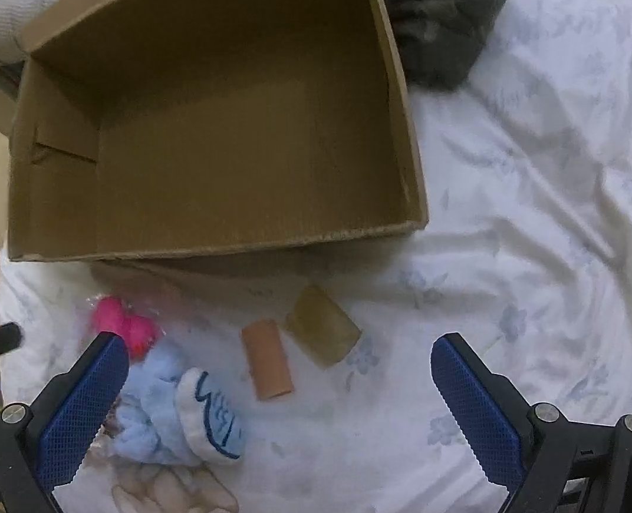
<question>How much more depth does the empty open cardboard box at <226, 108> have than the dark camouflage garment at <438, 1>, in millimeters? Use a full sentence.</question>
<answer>The depth gap between the dark camouflage garment at <438, 1> and the farther empty open cardboard box at <226, 108> is 57 millimeters.</answer>
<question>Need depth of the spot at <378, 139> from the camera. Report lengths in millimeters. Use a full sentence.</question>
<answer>The estimated depth of the spot at <378, 139> from the camera is 245 millimeters.</answer>
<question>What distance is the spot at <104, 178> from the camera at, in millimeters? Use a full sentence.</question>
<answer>Relative to the camera, the spot at <104, 178> sits at a depth of 297 millimeters.</answer>
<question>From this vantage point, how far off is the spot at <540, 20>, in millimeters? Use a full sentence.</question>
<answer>The distance from the camera to the spot at <540, 20> is 250 millimeters.</answer>
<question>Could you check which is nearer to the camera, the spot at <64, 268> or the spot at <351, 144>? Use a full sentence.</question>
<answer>Of the spot at <64, 268> and the spot at <351, 144>, the one in front from the camera's view is the spot at <351, 144>.</answer>
